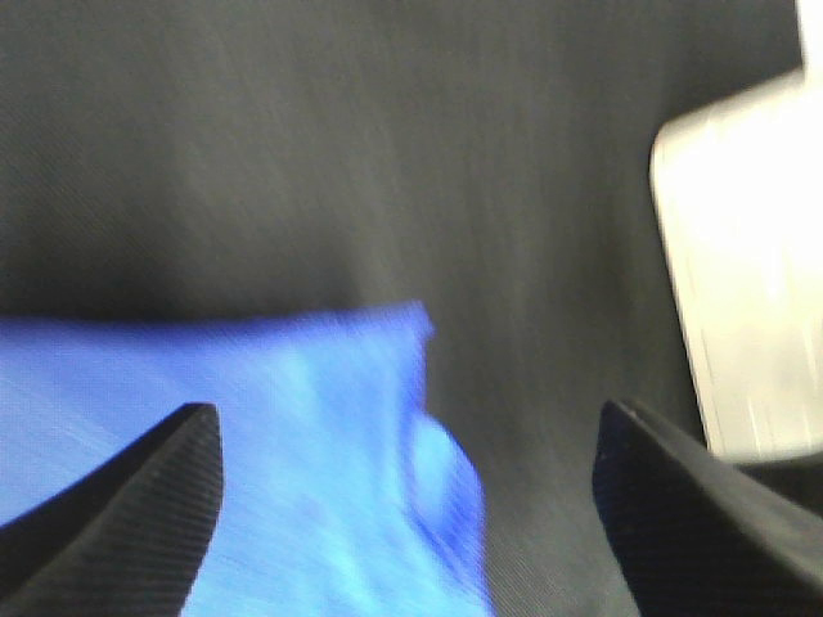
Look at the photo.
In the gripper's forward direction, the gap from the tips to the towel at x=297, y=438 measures 10.7 cm.
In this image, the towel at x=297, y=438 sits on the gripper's left.
